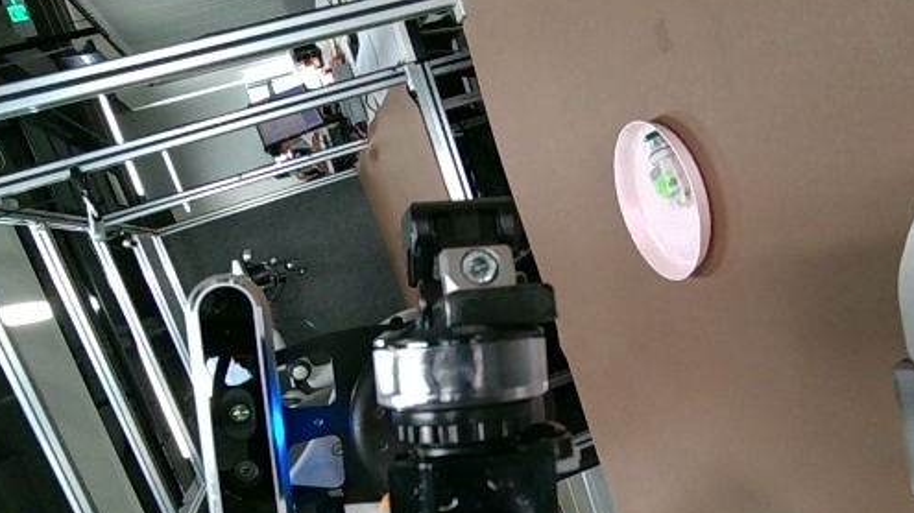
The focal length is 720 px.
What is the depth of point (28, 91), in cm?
110.3
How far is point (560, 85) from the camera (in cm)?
100.0
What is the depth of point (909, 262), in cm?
30.5
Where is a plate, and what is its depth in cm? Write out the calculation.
Location: (671, 229)
Opposite edges: (640, 119), (685, 277)
Apparent size = √((685 - 640)² + (277 - 119)²) = 164 px
Real size ≈ 18.4 cm
Distance from the camera = focal length · real size / apparent size = 720 · 18.4 / 164 = 80.8 cm
